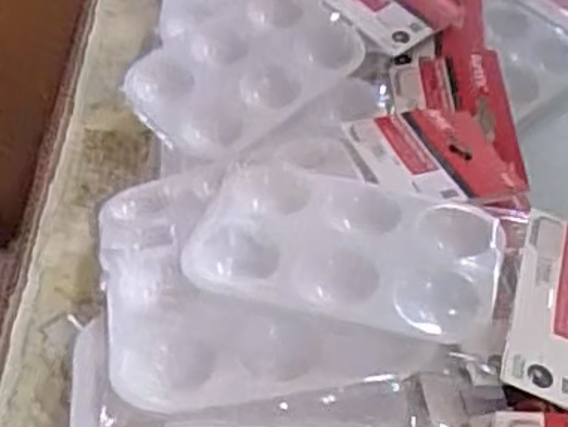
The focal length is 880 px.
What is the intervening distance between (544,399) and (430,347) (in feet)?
0.155

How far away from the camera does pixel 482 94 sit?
0.493 m

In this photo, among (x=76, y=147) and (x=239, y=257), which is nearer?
(x=239, y=257)

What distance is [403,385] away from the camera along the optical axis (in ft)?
1.068

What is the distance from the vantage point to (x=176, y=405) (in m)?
0.325

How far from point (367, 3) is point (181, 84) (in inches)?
4.79

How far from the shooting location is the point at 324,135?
47.3 centimetres

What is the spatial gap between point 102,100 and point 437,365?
0.322 metres

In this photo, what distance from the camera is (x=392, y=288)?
347mm

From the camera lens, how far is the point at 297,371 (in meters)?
0.329

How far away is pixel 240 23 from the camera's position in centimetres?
53.6

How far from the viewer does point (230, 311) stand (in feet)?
1.126

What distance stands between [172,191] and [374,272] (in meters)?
0.137

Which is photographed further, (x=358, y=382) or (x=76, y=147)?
(x=76, y=147)

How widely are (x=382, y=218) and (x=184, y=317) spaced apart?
0.311 ft

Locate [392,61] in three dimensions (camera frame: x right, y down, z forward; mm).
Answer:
(65, -88, 521)

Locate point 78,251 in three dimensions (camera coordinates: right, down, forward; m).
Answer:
(-0.103, 0.021, 0.479)

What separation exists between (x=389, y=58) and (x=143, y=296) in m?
0.233

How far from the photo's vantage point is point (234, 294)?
0.345 meters

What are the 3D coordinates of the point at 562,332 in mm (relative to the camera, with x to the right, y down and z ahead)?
(111, 47, 338)
